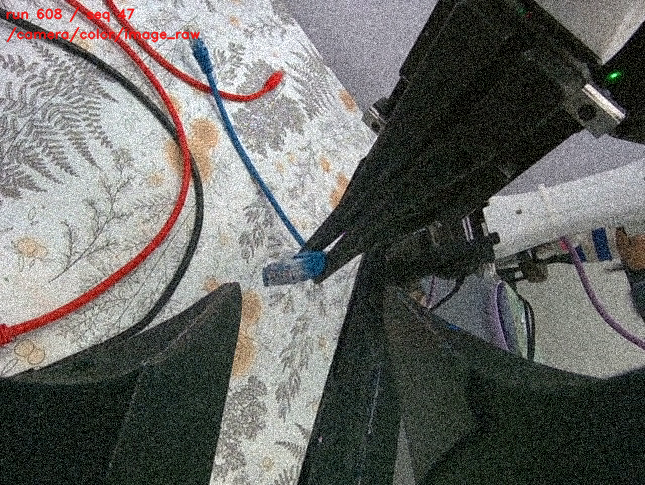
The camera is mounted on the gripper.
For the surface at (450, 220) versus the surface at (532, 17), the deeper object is the surface at (450, 220).
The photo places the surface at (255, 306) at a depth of 36cm.
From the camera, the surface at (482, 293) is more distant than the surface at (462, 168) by 66cm.
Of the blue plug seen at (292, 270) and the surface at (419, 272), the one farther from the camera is the surface at (419, 272).
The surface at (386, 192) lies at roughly 17cm from the camera.
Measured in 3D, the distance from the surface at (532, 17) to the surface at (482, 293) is 75cm.
